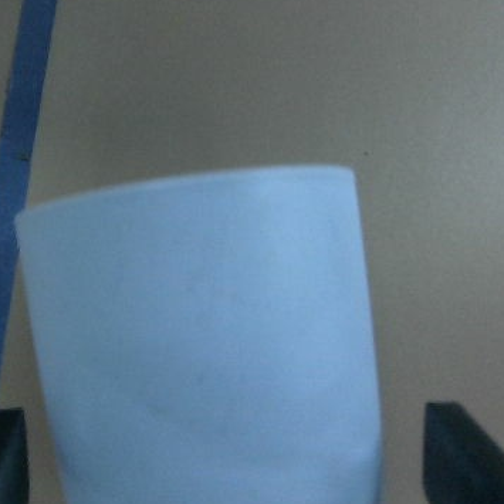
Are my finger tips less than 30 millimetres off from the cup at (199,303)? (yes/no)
no

